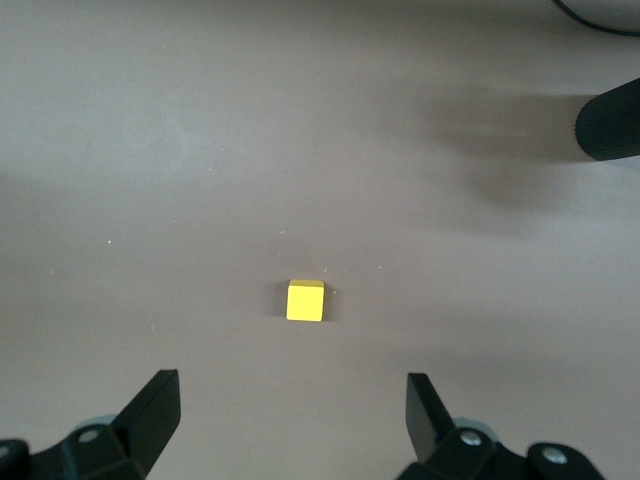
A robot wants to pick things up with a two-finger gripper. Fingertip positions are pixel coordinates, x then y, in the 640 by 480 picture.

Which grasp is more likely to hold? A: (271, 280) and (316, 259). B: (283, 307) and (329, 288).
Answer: B

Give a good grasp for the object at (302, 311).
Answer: [[283, 296], [329, 300]]

